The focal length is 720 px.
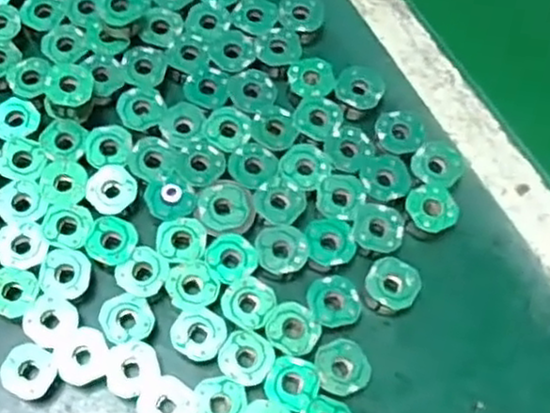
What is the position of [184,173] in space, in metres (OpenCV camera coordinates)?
(-0.058, -0.021, 0.459)

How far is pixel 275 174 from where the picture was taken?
469 millimetres

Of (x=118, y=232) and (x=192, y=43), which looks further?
(x=192, y=43)

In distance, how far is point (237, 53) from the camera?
1.656 feet

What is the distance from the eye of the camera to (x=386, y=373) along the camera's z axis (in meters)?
0.445

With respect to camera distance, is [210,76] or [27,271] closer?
[27,271]

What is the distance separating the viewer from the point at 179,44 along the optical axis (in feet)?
1.642

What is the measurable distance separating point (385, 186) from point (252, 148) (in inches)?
3.48

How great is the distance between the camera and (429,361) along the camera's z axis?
453 millimetres

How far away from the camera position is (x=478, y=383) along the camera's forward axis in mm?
451

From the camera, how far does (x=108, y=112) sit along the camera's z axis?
0.496 meters

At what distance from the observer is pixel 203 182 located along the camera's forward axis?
0.459 m

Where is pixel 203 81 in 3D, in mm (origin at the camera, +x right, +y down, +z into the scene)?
(-49, -84, 492)

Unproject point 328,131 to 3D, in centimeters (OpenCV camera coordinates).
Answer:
(3.4, -4.9, 48.6)

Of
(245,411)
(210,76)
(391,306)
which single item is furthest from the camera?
(210,76)

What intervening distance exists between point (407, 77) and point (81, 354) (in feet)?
0.978

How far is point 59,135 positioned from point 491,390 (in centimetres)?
31.2

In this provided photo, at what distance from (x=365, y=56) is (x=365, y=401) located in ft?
0.803

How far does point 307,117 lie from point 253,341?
157 mm

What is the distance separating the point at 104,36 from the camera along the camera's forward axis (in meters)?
0.496

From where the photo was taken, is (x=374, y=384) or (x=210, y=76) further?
(x=210, y=76)

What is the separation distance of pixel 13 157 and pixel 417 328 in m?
0.277

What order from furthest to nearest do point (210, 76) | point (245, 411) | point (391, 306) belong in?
point (210, 76), point (391, 306), point (245, 411)
